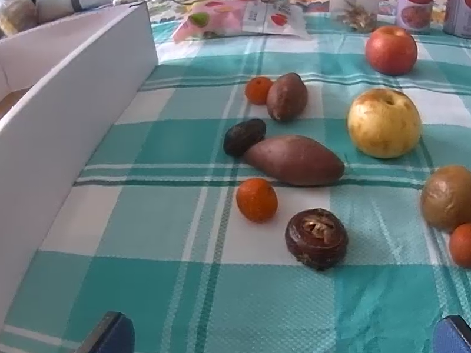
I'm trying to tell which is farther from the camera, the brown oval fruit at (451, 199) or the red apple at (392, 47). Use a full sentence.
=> Of the brown oval fruit at (451, 199) and the red apple at (392, 47), the more remote from the camera is the red apple.
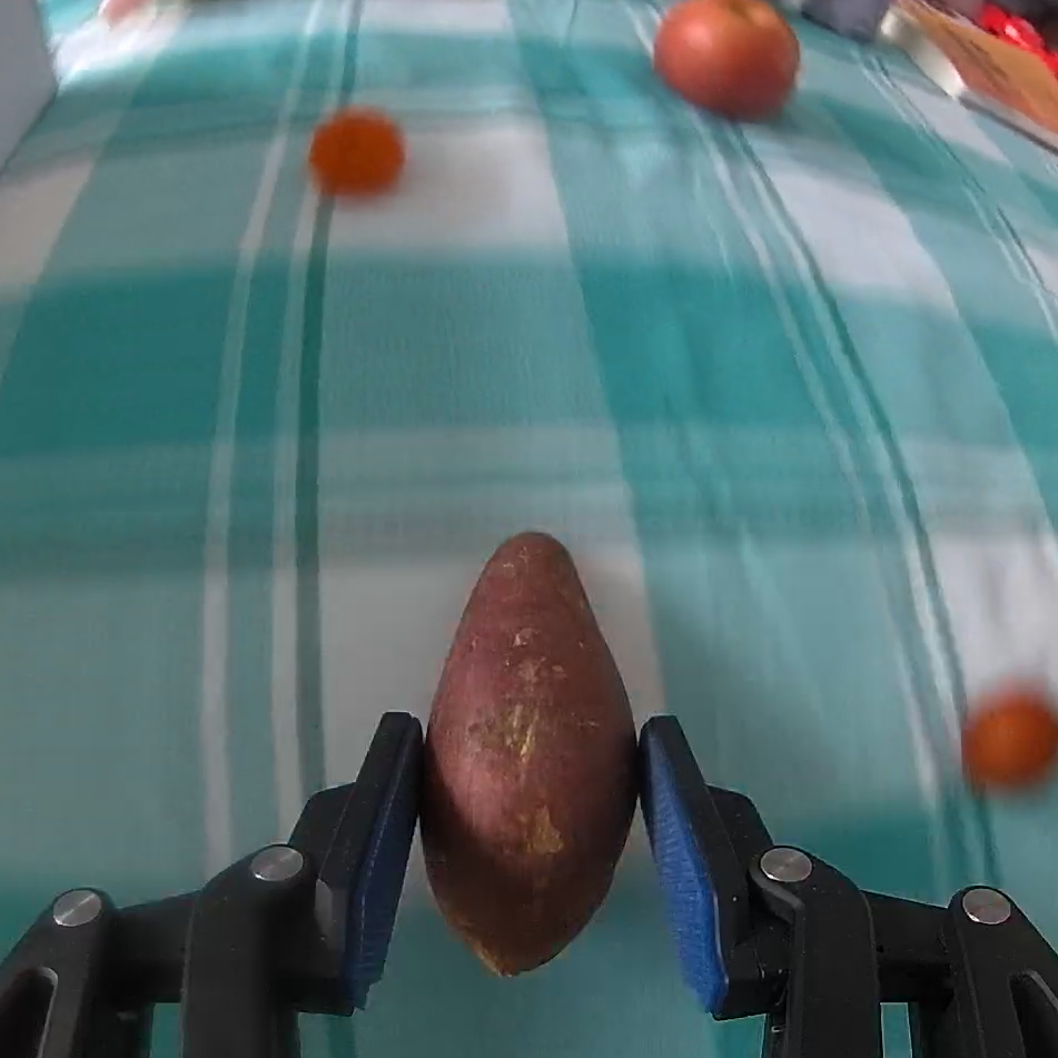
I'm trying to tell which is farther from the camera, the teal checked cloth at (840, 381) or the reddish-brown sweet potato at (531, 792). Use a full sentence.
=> Of the teal checked cloth at (840, 381) and the reddish-brown sweet potato at (531, 792), the more remote from the camera is the teal checked cloth.
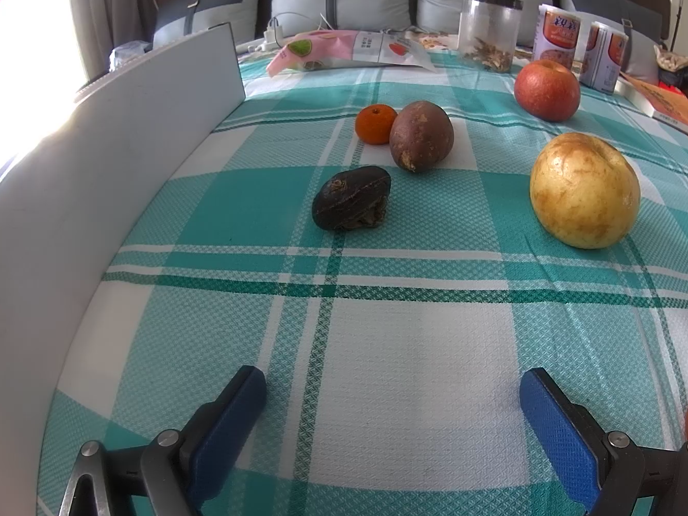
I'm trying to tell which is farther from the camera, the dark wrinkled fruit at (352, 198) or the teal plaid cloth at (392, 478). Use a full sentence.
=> Of the dark wrinkled fruit at (352, 198) and the teal plaid cloth at (392, 478), the more remote from the camera is the dark wrinkled fruit.
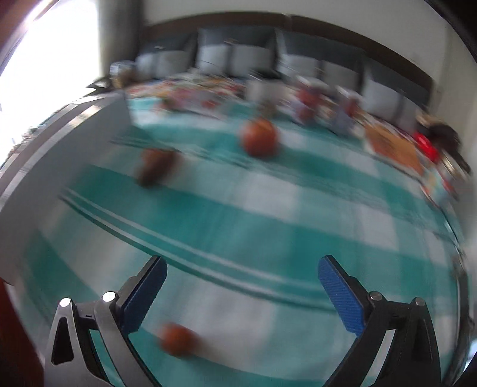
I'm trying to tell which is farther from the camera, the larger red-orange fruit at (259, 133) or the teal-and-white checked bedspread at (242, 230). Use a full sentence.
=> Of the larger red-orange fruit at (259, 133) and the teal-and-white checked bedspread at (242, 230), the more remote from the camera is the larger red-orange fruit.
